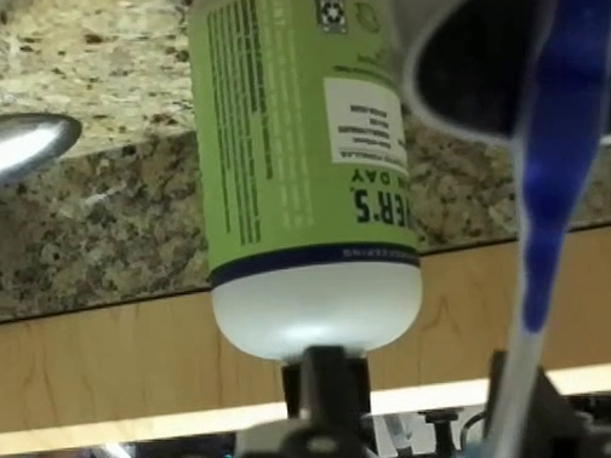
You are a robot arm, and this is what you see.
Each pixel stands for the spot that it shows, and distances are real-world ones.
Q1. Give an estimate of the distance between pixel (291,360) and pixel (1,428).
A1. About 0.228 m.

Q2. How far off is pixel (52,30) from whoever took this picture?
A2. About 0.326 m.

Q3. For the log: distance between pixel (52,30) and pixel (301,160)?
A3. About 0.120 m.

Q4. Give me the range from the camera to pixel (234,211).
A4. About 0.273 m.

